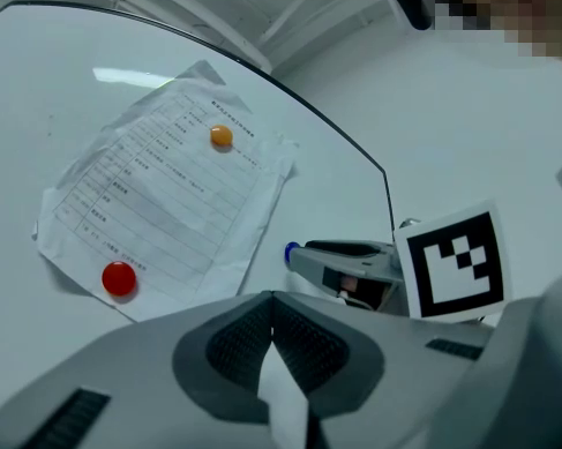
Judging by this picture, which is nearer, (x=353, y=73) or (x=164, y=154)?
(x=164, y=154)

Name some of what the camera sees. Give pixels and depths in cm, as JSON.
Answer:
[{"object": "red magnet", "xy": [118, 279], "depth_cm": 10.9}]

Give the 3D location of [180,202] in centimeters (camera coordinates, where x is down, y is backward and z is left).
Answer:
(-2.1, -15.8, 10.1)

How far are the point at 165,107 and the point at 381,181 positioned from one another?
590 mm

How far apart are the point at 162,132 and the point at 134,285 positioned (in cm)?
16.0

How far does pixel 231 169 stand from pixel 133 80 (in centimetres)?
17.9

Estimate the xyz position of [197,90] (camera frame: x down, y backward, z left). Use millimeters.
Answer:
(-180, -179, 111)

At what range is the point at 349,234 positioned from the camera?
33.3 cm

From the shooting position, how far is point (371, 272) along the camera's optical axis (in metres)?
0.121

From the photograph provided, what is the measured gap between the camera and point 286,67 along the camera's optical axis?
5.000 ft

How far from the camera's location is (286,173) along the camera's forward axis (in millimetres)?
249

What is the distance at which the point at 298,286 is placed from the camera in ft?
0.764

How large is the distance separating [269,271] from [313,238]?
0.302 feet

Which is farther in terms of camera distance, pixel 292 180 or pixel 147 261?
pixel 292 180

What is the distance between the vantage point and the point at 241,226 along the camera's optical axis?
0.638 ft

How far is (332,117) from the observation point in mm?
1037

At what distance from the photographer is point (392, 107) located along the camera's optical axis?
0.763m

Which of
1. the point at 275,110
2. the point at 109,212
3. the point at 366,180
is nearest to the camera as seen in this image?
the point at 109,212
